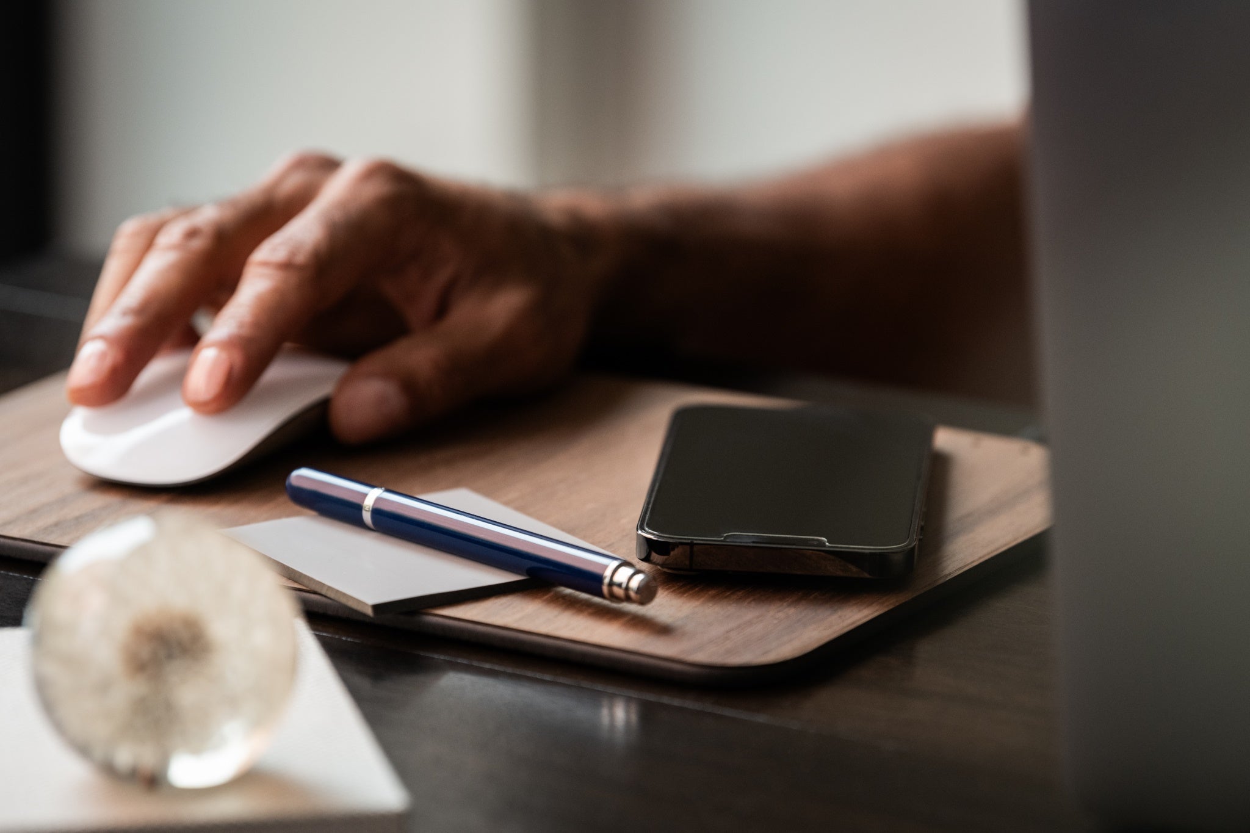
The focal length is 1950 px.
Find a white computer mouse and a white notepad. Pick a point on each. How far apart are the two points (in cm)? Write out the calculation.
White computer mouse: at (191, 435), depth ~ 61.0 cm
White notepad: at (390, 559), depth ~ 53.5 cm
Difference in the image plane ~ 7.8 cm
Depth difference = 61.0 - 53.5 = 7.5 cm
Straight-line distance = sqrt(difference in the image plane**2 + depth difference**2) = sqrt(7.8**2 + 7.5**2) = 10.8 cm
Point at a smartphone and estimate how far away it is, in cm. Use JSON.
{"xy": [788, 492], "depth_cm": 55.5}
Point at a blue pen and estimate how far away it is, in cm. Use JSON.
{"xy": [469, 536], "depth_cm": 53.3}
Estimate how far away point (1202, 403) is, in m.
0.40
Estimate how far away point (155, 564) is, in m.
0.41
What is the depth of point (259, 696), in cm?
41.3
